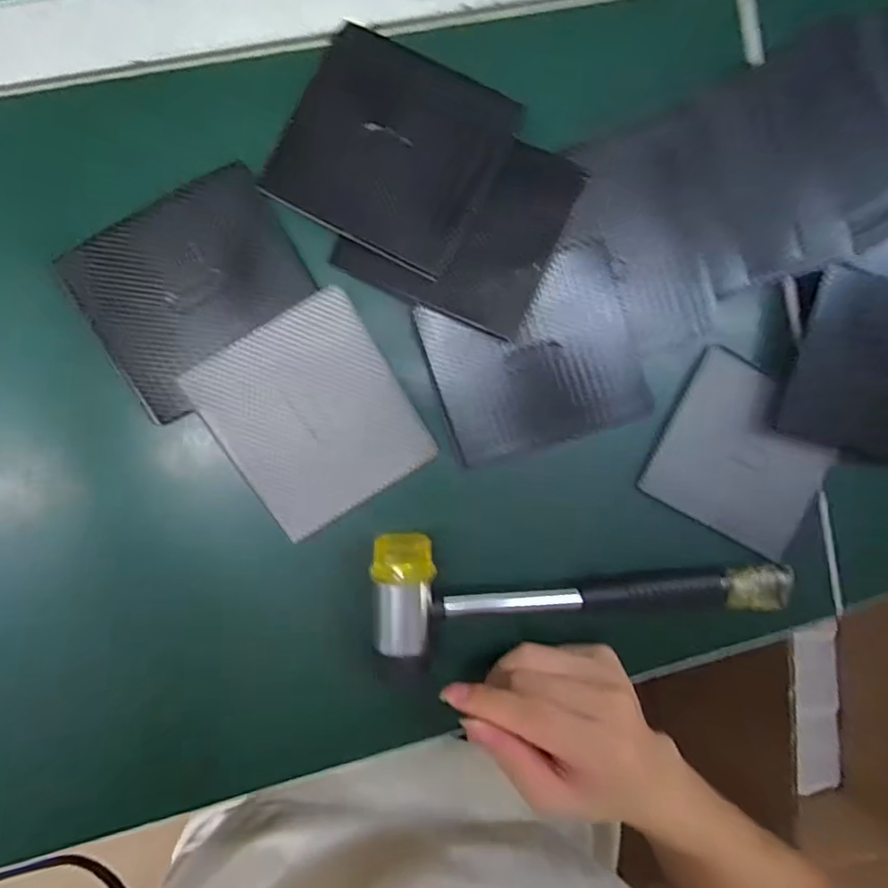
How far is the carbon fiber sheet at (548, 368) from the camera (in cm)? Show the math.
Endpoints: (435, 388), (628, 324)
Actual span ≈ 11.5 cm
Span in pixels = √((628 - 435)² + (388 - 324)²) = 203 px
Focal length ≈ 570 px
Depth = focal length · actual span / span in pixels = 570 · 11.5 / 203 = 32.3 cm
